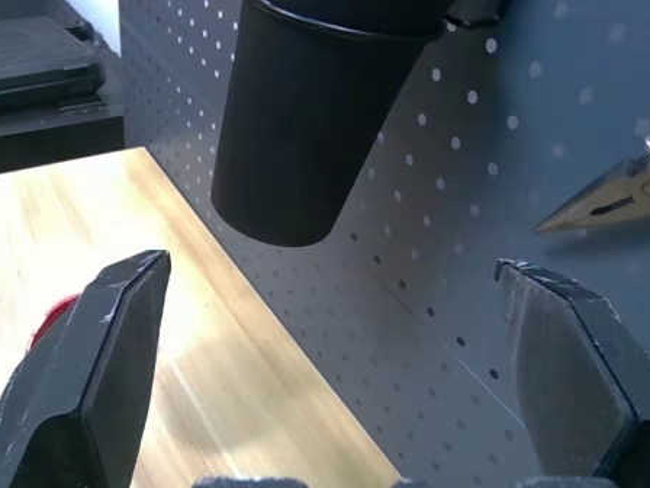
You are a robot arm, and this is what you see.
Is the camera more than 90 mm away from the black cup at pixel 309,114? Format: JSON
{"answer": true}
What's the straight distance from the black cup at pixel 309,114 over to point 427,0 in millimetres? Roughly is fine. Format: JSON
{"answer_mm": 55}
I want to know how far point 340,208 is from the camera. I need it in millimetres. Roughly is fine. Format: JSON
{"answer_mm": 259}
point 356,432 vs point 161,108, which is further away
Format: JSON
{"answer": "point 161,108"}
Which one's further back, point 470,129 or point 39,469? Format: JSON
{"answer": "point 470,129"}
